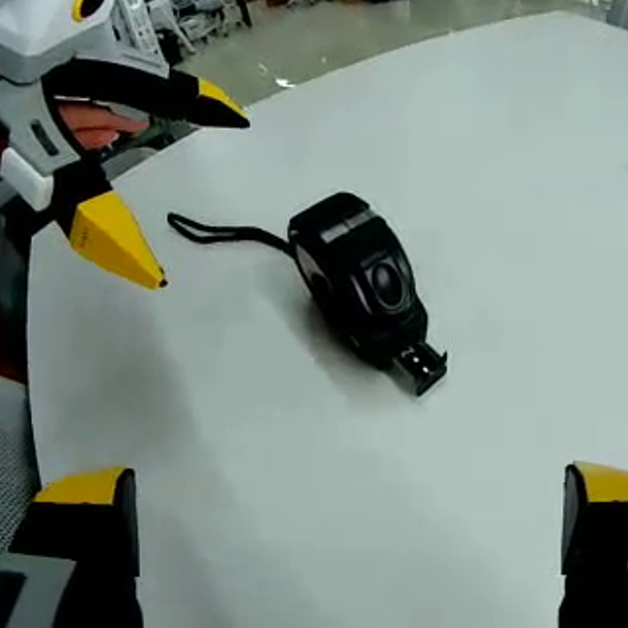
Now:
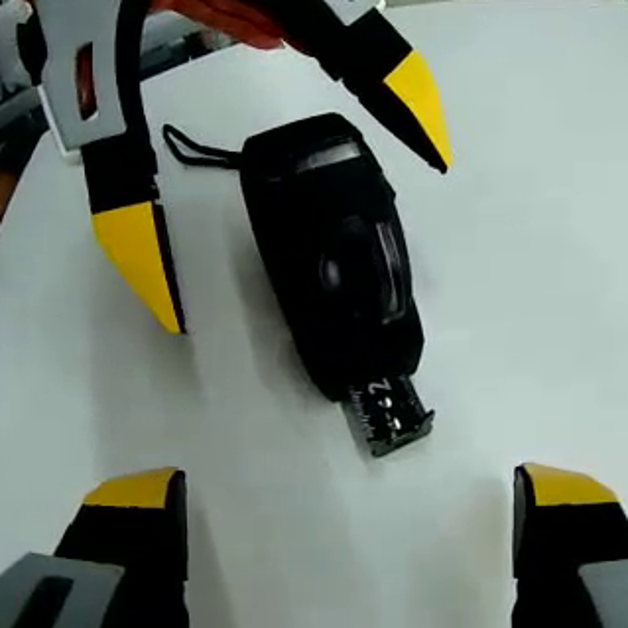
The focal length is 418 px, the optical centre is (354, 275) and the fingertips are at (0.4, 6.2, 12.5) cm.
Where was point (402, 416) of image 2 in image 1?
[428, 364]
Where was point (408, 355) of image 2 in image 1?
[420, 328]
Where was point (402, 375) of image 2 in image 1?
[420, 341]
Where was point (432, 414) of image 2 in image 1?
[445, 355]
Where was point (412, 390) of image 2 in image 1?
[429, 348]
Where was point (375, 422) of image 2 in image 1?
[413, 371]
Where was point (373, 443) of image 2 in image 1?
[416, 385]
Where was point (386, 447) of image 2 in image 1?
[425, 385]
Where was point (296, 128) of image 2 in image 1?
[322, 206]
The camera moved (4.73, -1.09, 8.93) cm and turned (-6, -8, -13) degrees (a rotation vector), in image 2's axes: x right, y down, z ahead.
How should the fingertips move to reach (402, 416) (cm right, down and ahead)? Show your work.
Match in image 1: (428, 364)
Lens distortion: small
Without the rotation = (428, 364) rotated by (6, 8, 13) degrees = (470, 343)
Parallax in y = 343 − 416 = -73 px
Pixels from centre = 343 − 275 = 68 px
Depth = (focal length × move down − pixels from centre × move ahead) ÷ parallax = (418 × (-1.09) − 68 × 8.93) ÷ (-73) = (-455.62 − 607.24) ÷ (-73) = -1062.86 ÷ (-73) = 14.6 cm
Right of the camera ≈ 1.7 cm
Down from the camera ≈ 5.1 cm
From the fingertips = (right, down, depth) − fingertips = (1.7, 5.1, 14.6) − (0.4, 6.2, 12.5) = (1.3, -1.1, 2.1) cm
Between the fingers? no
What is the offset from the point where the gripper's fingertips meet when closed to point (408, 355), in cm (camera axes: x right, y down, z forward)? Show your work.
Match in image 1: (420, 328)
Lens distortion: small
Without the rotation = (420, 328) rotated by (6, 8, 13) degrees = (471, 306)
Parallax in x = 471 − 408 = 63 px
Pixels from centre = 471 − 354 = 117 px
Depth = (focal length × move right − pixels from centre × move ahead) ÷ parallax = (418 × 4.73 − 117 × 8.93) ÷ 63 = (1977.14 − 1044.81) ÷ 63 = 932.33 ÷ 63 = 14.8 cm
Right of the camera = (x − centre x) × depth ÷ focal length = (408 − 354) × 14.8 ÷ 418 = 1.9 cm
Down from the camera = (y − centre y) × depth ÷ focal length = (355 − 275) × 14.8 ÷ 418 = 2.8 cm
From the fingertips = (right, down, depth) − fingertips = (1.9, 2.8, 14.8) − (0.4, 6.2, 12.5) = (1.5, -3.4, 2.3) cm
Between the fingers? no
